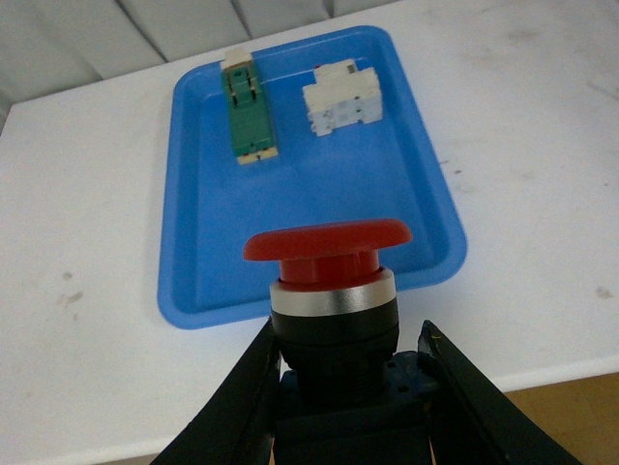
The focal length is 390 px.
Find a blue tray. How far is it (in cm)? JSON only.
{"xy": [374, 170], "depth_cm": 39.3}
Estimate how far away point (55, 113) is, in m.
0.537
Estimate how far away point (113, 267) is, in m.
0.399
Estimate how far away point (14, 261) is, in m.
0.428
